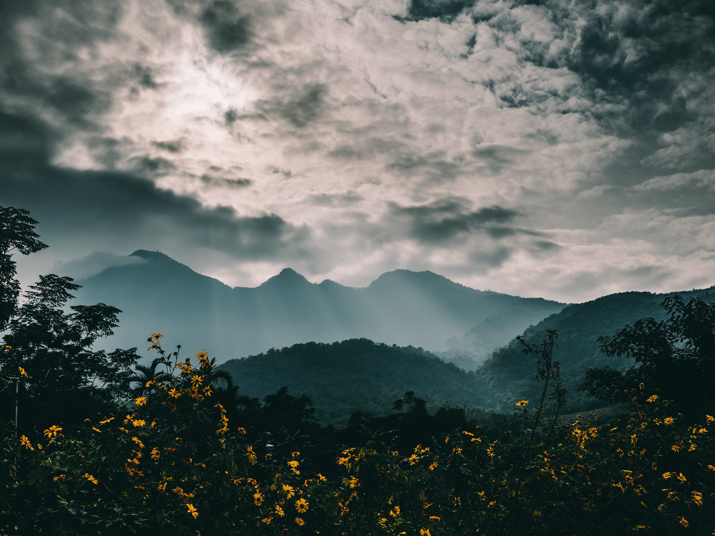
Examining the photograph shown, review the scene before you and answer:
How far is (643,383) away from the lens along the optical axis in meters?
13.0

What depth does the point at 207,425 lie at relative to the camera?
4431 millimetres

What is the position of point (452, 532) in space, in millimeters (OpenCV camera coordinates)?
(1332, 3701, 5369)

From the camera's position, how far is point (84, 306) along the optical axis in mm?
26780

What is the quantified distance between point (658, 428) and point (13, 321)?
2952 cm

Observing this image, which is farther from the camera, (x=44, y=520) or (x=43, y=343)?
(x=43, y=343)

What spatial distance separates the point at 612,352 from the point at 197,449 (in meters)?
16.4

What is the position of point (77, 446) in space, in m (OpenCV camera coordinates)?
(-3.43, 2.19, 4.71)

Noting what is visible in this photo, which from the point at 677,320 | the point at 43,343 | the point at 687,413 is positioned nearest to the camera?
the point at 687,413

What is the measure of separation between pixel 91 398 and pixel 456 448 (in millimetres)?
25965

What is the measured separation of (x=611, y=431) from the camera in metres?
7.72

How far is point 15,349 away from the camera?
67.0ft

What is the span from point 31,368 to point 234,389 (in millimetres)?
11095

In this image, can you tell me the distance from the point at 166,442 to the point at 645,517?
7224 mm

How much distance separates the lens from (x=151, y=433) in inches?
182

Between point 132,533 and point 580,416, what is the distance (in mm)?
8349

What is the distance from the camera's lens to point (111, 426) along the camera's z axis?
458 cm

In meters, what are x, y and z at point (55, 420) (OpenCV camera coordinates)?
(-15.19, 7.70, 19.37)

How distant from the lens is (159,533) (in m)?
3.90

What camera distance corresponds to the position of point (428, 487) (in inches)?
223

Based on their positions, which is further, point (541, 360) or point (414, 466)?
point (414, 466)

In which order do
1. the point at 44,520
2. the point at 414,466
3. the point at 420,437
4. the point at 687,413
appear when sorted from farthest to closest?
1. the point at 420,437
2. the point at 687,413
3. the point at 414,466
4. the point at 44,520

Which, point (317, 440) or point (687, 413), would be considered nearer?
point (687, 413)
